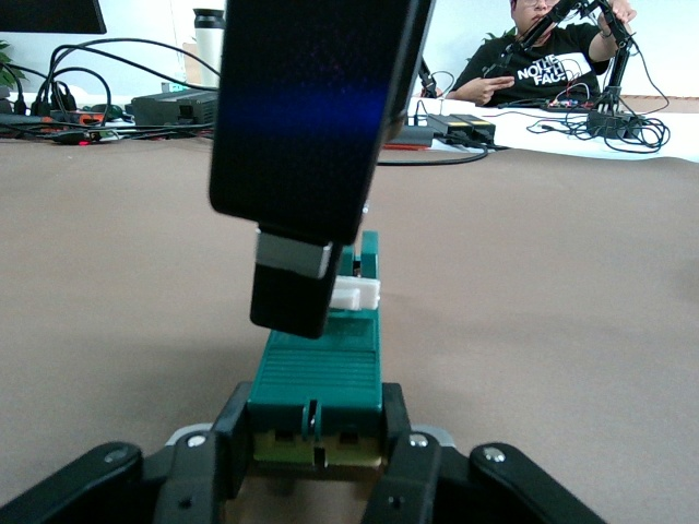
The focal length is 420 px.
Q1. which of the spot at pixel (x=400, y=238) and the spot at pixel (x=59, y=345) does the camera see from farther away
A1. the spot at pixel (x=400, y=238)

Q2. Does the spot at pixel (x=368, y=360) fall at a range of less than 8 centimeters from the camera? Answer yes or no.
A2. no

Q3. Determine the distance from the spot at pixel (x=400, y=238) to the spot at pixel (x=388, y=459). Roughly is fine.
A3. 22 centimeters

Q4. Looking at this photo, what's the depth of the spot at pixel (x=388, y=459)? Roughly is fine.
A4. 12 centimeters

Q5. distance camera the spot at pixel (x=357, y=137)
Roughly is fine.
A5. 10 centimeters

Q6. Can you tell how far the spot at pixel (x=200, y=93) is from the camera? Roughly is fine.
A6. 75 centimeters

